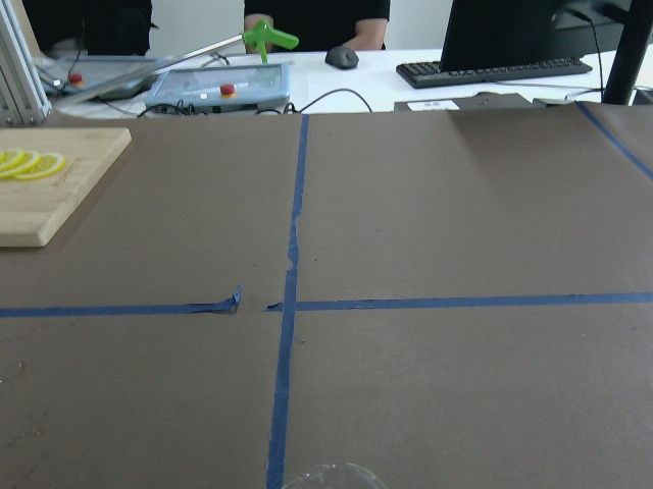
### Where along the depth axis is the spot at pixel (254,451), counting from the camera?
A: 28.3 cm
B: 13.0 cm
A: 28.3 cm

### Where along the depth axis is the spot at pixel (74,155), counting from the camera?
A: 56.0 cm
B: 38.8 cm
A: 56.0 cm

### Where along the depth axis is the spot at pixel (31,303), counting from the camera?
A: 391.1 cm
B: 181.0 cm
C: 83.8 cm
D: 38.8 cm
D: 38.8 cm

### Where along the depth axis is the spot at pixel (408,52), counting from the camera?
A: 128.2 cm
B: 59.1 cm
A: 128.2 cm

